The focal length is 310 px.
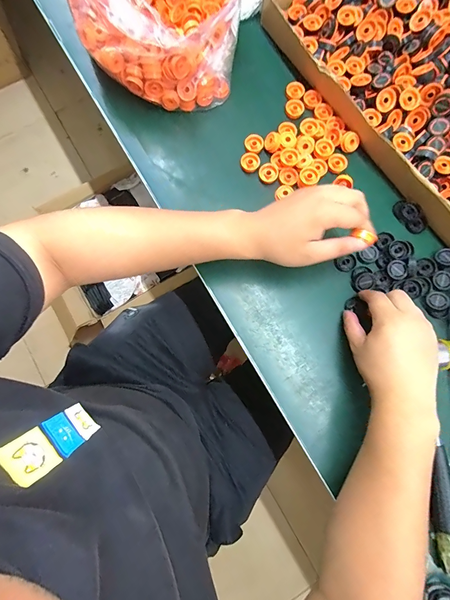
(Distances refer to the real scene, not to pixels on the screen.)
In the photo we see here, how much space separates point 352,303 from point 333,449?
17.9cm

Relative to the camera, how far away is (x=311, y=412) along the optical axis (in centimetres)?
38.4

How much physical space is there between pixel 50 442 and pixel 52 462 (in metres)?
0.017

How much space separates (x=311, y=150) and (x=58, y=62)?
1.467 meters

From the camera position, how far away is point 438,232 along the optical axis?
1.380 feet

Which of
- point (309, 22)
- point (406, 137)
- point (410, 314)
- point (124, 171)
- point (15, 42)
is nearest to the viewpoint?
point (410, 314)

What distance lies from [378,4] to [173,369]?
62.9 centimetres

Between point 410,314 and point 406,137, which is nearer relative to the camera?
point 410,314

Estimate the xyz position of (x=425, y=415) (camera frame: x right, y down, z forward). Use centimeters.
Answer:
(19.1, 11.0, 29.8)

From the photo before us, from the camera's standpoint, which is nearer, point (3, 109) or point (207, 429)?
point (207, 429)

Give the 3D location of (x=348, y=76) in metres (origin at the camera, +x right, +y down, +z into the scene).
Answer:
(0.170, -0.307, 0.430)

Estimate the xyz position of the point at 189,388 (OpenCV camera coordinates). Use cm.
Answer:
(-6.3, 15.6, 55.3)

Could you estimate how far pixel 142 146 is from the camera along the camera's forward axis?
18.09 inches

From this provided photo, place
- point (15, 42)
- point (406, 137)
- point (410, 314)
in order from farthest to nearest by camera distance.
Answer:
point (15, 42) → point (406, 137) → point (410, 314)

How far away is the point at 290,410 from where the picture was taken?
1.265 ft

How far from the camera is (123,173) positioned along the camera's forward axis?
1062 mm

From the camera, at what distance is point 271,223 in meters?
0.329

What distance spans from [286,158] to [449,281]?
0.265m

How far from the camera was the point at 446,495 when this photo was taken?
1.150ft

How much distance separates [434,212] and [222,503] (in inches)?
20.22

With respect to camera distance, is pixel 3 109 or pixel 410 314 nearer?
pixel 410 314

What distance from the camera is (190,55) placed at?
387 mm

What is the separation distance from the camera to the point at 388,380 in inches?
12.23
